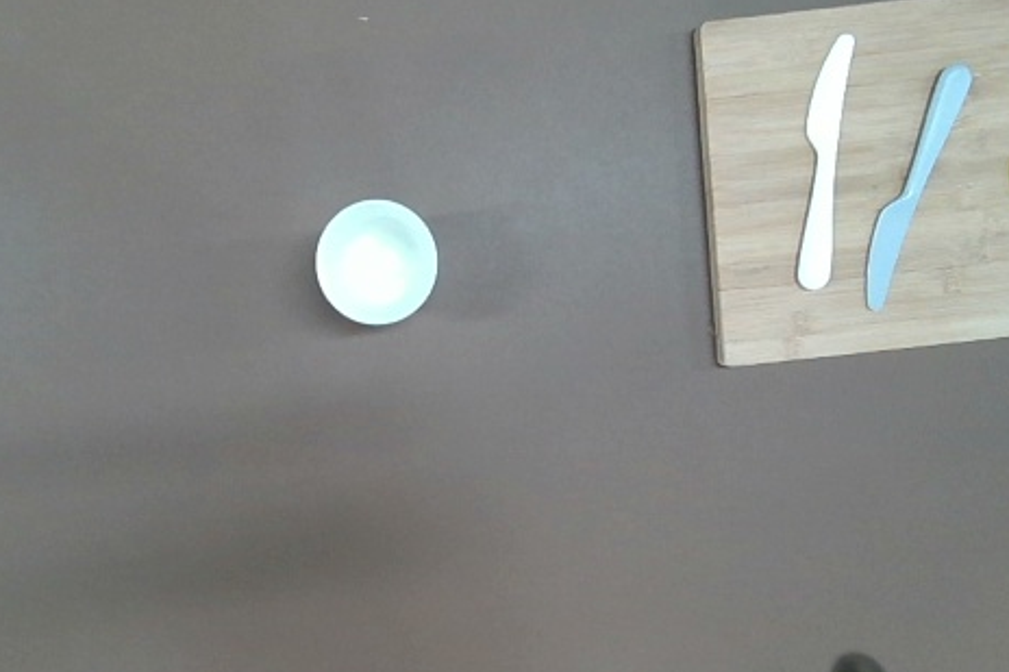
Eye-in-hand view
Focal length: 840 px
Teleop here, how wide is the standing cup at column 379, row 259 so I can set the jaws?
I'd say 7.8 centimetres.

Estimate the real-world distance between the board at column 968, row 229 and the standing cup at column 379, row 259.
About 41.8 centimetres, straight-line.

